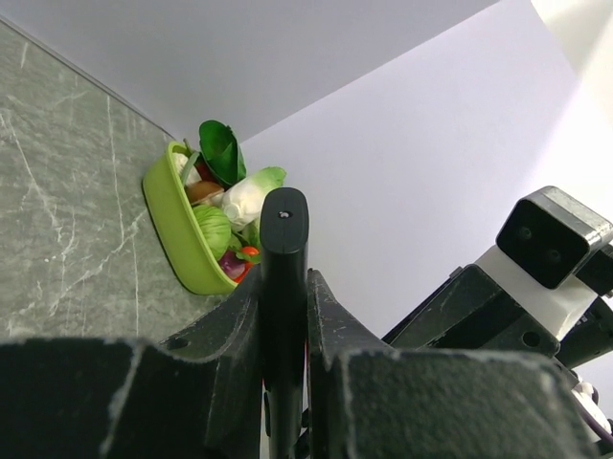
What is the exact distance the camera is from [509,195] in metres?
0.805

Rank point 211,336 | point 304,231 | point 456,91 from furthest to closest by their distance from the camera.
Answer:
point 456,91 > point 304,231 > point 211,336

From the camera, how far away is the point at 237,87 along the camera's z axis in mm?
822

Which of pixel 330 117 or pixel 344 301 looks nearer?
pixel 344 301

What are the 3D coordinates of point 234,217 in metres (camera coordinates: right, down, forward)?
(-0.120, -0.024, 0.632)

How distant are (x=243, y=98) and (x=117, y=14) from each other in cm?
31.9

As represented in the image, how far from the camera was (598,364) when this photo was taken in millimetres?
747

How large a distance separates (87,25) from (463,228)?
0.789m

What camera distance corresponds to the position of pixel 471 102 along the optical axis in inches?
33.86

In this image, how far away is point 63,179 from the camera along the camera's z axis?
1.498 ft

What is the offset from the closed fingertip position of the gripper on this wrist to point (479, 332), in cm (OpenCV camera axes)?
(9.5, 3.4, 4.2)

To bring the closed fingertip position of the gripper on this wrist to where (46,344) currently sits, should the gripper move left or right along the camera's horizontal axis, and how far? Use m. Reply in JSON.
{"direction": "left", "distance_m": 0.018}

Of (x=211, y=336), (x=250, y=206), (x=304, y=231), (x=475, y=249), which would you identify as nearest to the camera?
(x=211, y=336)

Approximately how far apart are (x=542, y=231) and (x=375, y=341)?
150 mm

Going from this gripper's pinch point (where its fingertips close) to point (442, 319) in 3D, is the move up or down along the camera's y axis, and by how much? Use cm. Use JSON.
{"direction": "down", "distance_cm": 2.8}

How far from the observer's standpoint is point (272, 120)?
3.177 feet

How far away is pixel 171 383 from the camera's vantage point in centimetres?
4.7

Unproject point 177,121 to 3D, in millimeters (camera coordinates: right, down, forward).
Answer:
(-289, -250, 845)

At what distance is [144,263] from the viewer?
0.528m

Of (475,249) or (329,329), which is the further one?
(475,249)

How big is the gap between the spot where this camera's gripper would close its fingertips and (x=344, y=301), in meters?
0.727

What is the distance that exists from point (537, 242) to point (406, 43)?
85.3 cm

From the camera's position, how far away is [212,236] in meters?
0.576

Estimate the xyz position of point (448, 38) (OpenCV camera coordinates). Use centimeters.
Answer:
(34.8, -46.9, 90.0)

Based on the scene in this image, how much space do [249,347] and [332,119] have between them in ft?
2.992

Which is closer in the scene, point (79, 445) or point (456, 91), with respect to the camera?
point (79, 445)

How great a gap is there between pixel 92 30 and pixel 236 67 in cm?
26.8
